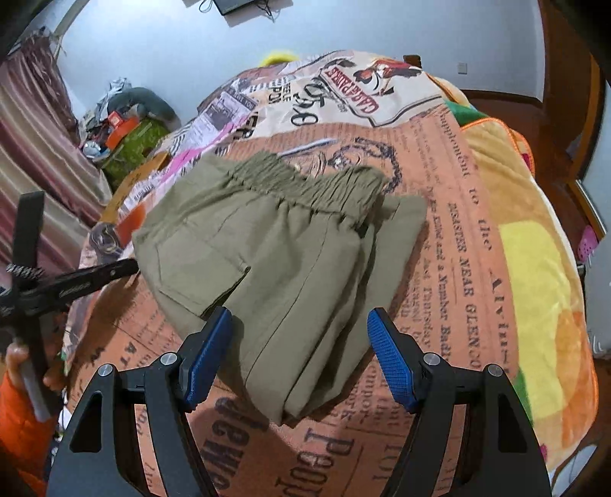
Tell me the distance between pixel 278,339 and pixel 299,429. Give it in cm. No need to be exact. Don't use digits. Five centimetres.
Tell me the distance between pixel 254,80 and pixel 437,118. Give it in cm. No need to be exact. Don't use digits. Fifty-nine centimetres.
Tell me the distance between pixel 412,358 and pixel 371,210. Give it in cm. No need to be exact. Don't use digits. Twelve centimetres.
From where this photo was taken, how far away is pixel 412,358 (cm)? No need to be exact. Don't use digits. Seven centimetres.
Which of these is closer to the viewer: pixel 254,80 or pixel 371,210? Pixel 371,210.
Which of these is closer to the viewer: pixel 437,118 or pixel 279,284? Pixel 279,284.
How far away does pixel 278,339 sit from the point where this was shot (cm)? No need to be exact. Don't use digits. Eleven centimetres.
Where along the depth axis is pixel 299,429, counting from the camera (cm)? No need to be exact. Don't use digits. Nine centimetres.
